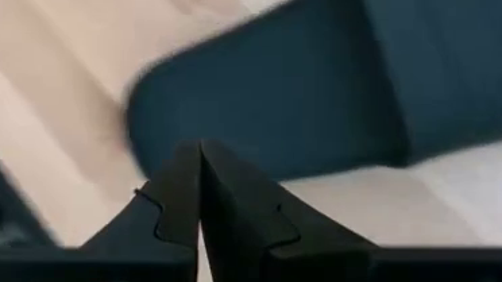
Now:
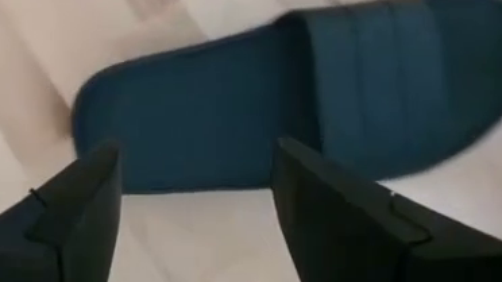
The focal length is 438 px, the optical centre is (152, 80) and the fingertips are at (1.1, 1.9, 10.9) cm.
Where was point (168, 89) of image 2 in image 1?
[218, 75]
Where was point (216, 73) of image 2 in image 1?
[268, 49]
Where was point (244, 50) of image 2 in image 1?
[296, 18]
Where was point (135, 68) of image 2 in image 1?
[181, 59]
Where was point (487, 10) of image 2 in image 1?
out of view
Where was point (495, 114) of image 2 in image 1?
out of view
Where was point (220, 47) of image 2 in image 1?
[268, 21]
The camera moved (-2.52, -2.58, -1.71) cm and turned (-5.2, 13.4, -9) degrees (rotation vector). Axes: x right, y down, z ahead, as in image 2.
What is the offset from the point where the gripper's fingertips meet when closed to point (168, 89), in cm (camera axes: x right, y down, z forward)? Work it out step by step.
Same point in image 1: (218, 75)
Lens distortion: small
With the camera's turn undone = (218, 75) rotated by (5.2, -13.4, 9) degrees = (119, 38)
Disparity in y = 38 - 89 = -51 px
Pixels from centre = 38 - 80 = -42 px
Depth = (focal length * move down - pixels from centre * move ahead) / disparity = (438 * (-2.58) - (-42) * (-1.71)) / (-51) = (-1130.04 - 71.82) / (-51) = -1201.86 / (-51) = 23.6 cm
Right of the camera = (x - centre x) * depth / focal length = (168 - 152) * 23.6 / 438 = 0.9 cm
Down from the camera = (y - centre y) * depth / focal length = (89 - 80) * 23.6 / 438 = 0.5 cm
From the fingertips = (right, down, depth) - fingertips = (0.9, 0.5, 23.6) - (1.1, 1.9, 10.9) = (-0.2, -1.4, 12.7) cm
Would the fingertips close on that exact spot? no
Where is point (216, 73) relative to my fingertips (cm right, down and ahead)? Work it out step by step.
Same point in image 1: (268, 49)
Lens distortion: small
With the camera's turn undone = (268, 49) rotated by (5.2, -13.4, 9) degrees = (170, 21)
Disparity in y = 21 - 73 = -52 px
Pixels from centre = 21 - 80 = -59 px
Depth = (focal length * move down - pixels from centre * move ahead) / disparity = (438 * (-2.58) - (-59) * (-1.71)) / (-52) = (-1130.04 - 100.89) / (-52) = -1230.93 / (-52) = 23.7 cm
Right of the camera = (x - centre x) * depth / focal length = (216 - 152) * 23.7 / 438 = 3.5 cm
Down from the camera = (y - centre y) * depth / focal length = (73 - 80) * 23.7 / 438 = -0.4 cm
From the fingertips = (right, down, depth) - fingertips = (3.5, -0.4, 23.7) - (1.1, 1.9, 10.9) = (2.4, -2.3, 12.8) cm
Would the fingertips close on that exact spot? no
